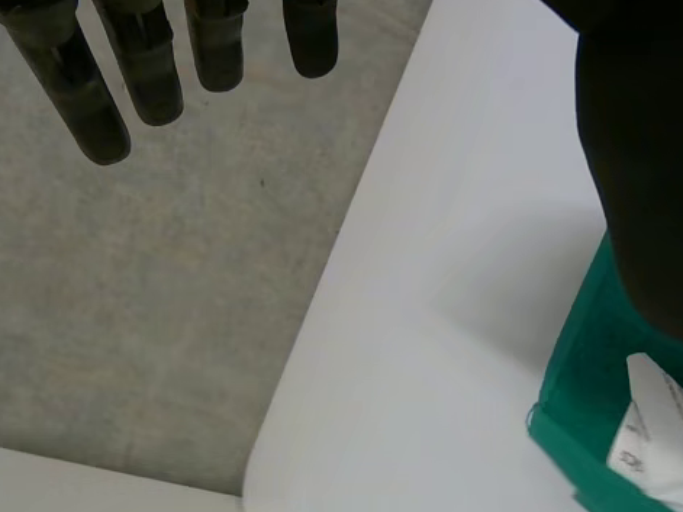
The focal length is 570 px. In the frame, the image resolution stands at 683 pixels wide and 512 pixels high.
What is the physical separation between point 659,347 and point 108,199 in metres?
0.509

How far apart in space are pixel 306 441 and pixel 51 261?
0.313 metres

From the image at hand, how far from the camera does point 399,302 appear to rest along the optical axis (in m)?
0.445

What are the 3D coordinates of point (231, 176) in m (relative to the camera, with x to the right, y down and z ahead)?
(-0.116, -0.083, 0.602)

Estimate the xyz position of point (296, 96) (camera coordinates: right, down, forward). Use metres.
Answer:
(-0.047, -0.166, 0.606)

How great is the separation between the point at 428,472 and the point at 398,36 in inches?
18.37

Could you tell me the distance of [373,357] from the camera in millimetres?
451

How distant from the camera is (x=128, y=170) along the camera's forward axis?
1.876 ft

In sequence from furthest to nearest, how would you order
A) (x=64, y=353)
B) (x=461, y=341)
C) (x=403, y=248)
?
(x=64, y=353)
(x=403, y=248)
(x=461, y=341)

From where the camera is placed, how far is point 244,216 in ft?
2.015

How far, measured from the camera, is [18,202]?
0.548 metres

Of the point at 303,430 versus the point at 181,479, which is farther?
the point at 181,479

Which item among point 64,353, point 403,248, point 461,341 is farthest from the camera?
point 64,353

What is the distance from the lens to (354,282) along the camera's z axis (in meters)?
0.547

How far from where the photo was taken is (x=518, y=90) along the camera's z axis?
39.2 cm

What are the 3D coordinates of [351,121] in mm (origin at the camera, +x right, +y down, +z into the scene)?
(11, -145, 627)

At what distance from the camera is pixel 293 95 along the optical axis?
0.605 metres

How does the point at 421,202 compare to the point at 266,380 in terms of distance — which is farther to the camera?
the point at 266,380

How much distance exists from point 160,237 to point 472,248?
352mm

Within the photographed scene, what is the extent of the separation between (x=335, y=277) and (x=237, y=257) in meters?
0.111

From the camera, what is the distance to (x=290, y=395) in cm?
60.2

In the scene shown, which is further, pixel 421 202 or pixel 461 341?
pixel 421 202

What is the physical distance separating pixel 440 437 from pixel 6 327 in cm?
46.6
